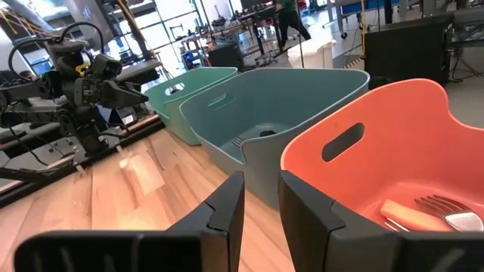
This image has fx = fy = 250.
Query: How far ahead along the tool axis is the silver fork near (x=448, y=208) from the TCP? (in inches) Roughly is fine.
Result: 4 in from the fingertips.
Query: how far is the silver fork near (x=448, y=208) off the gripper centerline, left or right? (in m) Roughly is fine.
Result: Roughly 0.19 m right.
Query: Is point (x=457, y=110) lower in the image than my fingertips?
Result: No.
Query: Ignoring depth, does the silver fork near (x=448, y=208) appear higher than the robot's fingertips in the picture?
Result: No.
